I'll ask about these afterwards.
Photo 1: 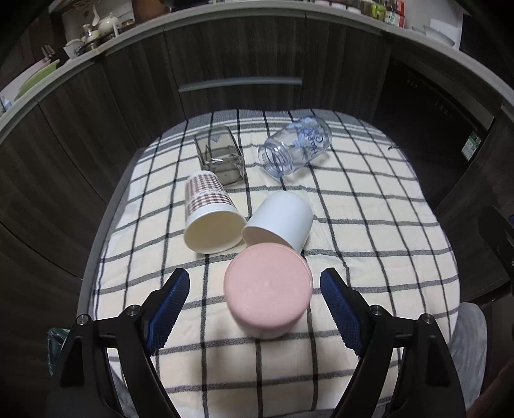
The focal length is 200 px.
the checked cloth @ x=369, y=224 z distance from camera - 26.0cm
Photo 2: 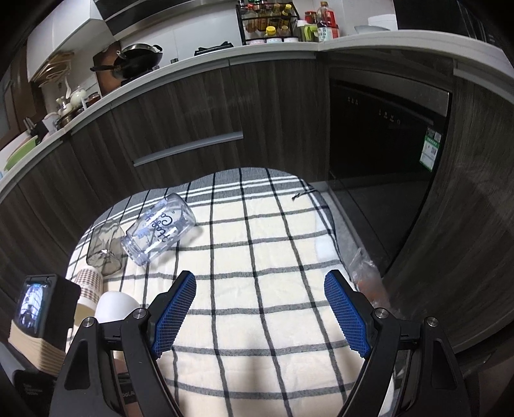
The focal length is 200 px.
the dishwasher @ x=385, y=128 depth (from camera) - 41.6cm
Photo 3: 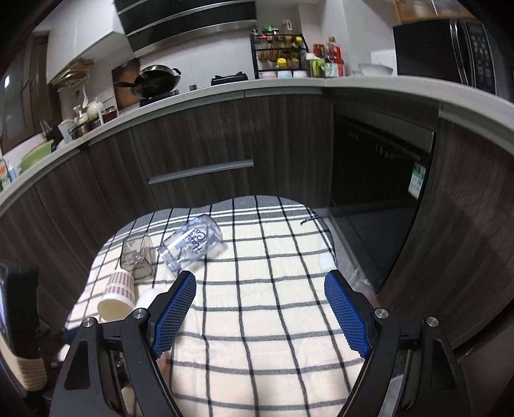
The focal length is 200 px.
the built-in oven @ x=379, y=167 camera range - 54.1cm
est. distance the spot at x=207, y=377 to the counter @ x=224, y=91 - 94.9cm
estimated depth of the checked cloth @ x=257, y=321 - 26.8cm
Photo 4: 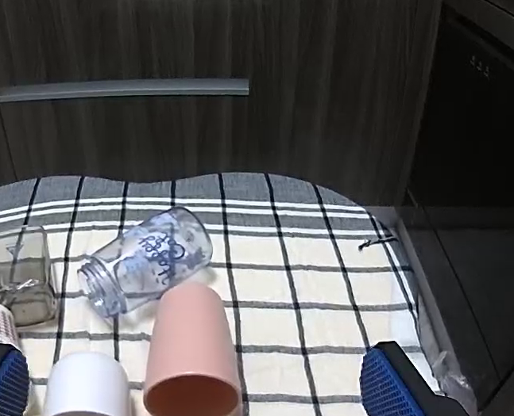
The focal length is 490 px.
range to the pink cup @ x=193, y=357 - 34.4cm
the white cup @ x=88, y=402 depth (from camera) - 30.9cm
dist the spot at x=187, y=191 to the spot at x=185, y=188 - 0.9cm
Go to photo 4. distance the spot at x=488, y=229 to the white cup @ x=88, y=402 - 74.7cm
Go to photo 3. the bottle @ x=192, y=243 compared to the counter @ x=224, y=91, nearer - The bottle
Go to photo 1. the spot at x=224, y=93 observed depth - 81.2cm
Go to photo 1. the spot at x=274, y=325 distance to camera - 10.5cm
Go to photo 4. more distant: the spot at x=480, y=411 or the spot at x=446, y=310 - The spot at x=446, y=310
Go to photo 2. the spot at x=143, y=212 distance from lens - 40.1cm
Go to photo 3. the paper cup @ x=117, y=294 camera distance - 24.0cm
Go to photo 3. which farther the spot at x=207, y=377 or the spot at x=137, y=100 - The spot at x=137, y=100
